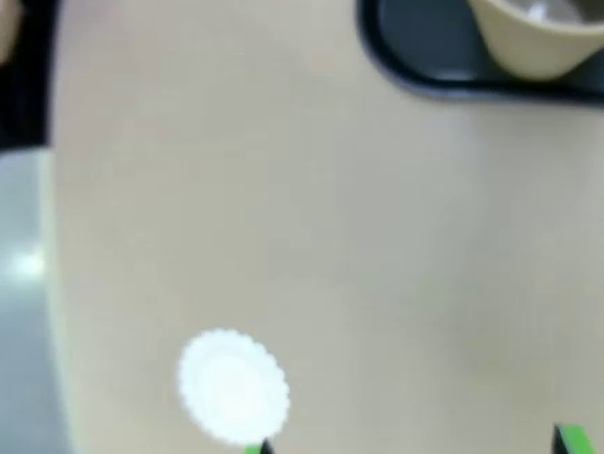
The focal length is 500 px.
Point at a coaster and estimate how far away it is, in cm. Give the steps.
Pixel: (232, 384)
Endpoints: (188, 342), (277, 432)
Size in pixels = sqrt((277 - 188)^2 + (432 - 342)^2) = 127 px
Actual size: about 10.3 cm
Distance = focal length * actual size / size in pixels = 500 * 10.3 / 127 = 40.6 cm
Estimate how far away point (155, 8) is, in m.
0.336
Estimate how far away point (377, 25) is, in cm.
30.3
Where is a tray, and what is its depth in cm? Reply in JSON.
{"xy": [406, 39], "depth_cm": 30.3}
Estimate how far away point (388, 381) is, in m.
0.359
